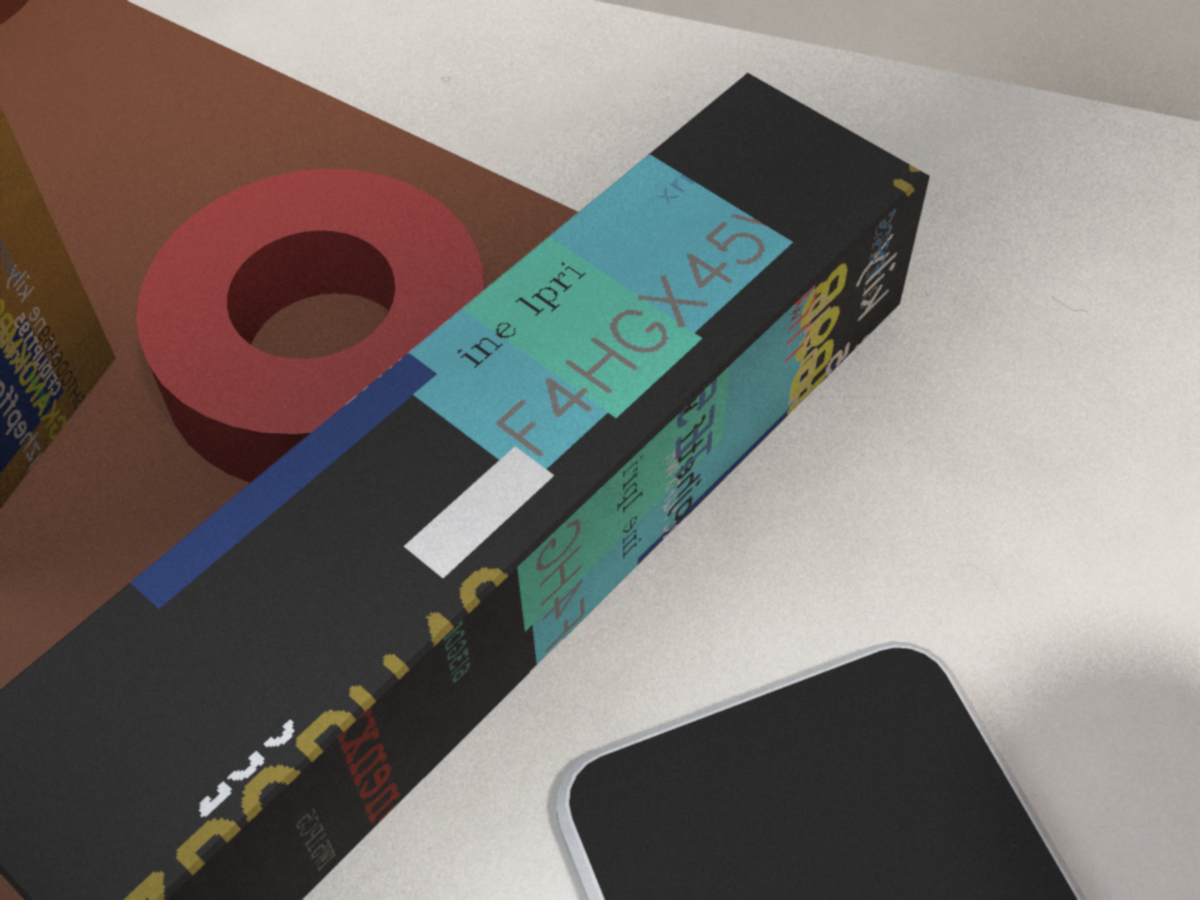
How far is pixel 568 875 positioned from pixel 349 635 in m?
0.055

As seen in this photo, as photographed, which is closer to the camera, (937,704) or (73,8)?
(937,704)

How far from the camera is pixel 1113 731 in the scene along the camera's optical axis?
25.2cm

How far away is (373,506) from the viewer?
23.4cm

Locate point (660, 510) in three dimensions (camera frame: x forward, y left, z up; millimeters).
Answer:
(263, -11, -11)

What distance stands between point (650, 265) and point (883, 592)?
0.072 m

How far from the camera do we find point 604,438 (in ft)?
0.790

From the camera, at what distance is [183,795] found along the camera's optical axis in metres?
0.208

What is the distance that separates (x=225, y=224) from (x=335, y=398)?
50 millimetres

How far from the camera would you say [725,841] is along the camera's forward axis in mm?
234

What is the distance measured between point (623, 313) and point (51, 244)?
4.10 inches

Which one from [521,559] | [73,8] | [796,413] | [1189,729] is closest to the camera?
[521,559]

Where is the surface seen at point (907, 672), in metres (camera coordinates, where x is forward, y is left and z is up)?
(0.250, -0.051, -0.037)

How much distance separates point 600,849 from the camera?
0.233 m

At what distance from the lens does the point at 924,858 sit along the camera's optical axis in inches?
9.12

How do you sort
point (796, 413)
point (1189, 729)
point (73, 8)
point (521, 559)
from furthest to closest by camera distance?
point (73, 8) → point (796, 413) → point (1189, 729) → point (521, 559)

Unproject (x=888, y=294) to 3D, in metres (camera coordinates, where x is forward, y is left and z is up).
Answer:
(0.294, -0.057, 0.031)

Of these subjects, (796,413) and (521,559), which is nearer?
(521,559)

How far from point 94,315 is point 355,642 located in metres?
0.106

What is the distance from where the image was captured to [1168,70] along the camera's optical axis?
4.335 feet

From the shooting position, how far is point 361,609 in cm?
22.4

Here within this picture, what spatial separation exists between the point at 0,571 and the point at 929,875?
6.74 inches

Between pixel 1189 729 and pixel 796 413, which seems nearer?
pixel 1189 729
